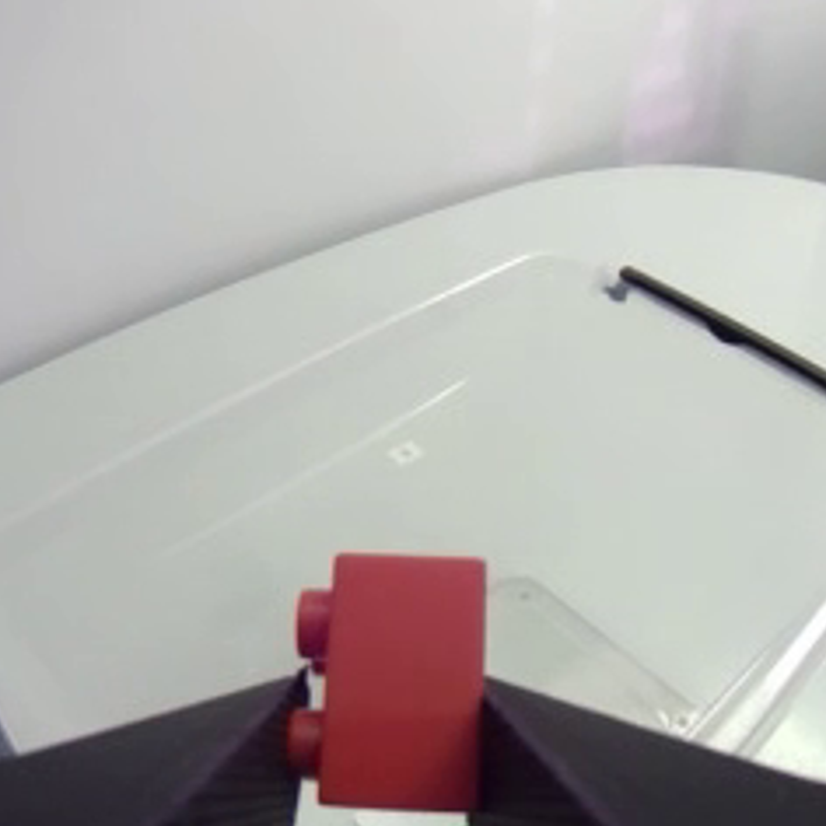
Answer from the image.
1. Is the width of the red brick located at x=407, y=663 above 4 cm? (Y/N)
N
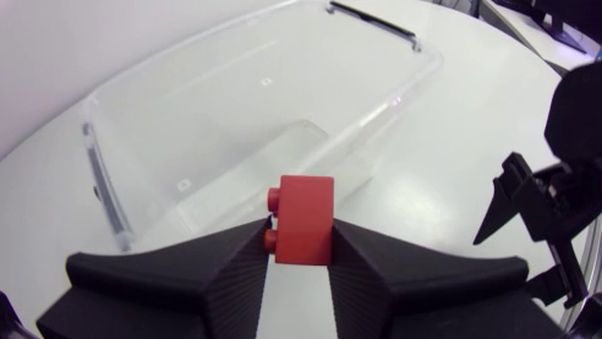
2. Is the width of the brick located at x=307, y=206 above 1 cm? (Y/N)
Y
